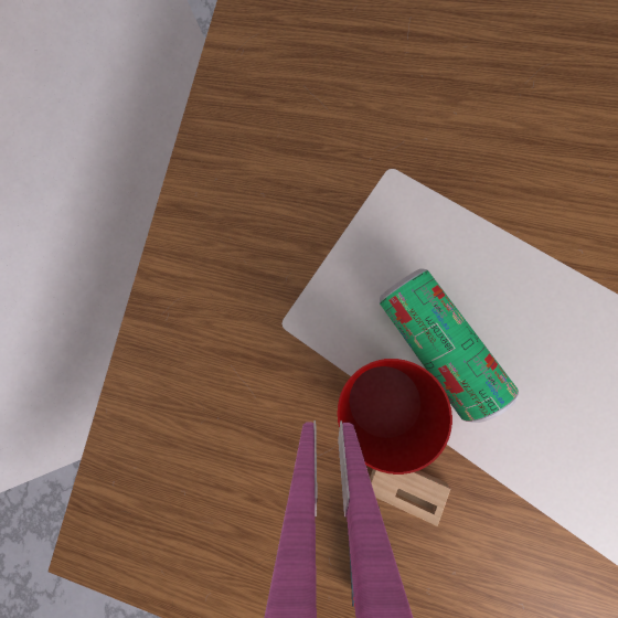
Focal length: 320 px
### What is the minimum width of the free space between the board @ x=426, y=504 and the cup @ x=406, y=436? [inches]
0.5

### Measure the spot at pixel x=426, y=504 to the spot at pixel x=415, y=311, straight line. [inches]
7.1

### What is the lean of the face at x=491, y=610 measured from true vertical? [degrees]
90

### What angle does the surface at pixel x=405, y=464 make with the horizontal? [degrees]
83

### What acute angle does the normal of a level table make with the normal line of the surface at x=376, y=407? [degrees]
0

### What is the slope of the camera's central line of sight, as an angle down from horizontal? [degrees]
80

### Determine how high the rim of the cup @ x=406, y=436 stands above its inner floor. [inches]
2.5

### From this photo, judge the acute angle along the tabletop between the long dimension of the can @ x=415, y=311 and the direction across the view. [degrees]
57

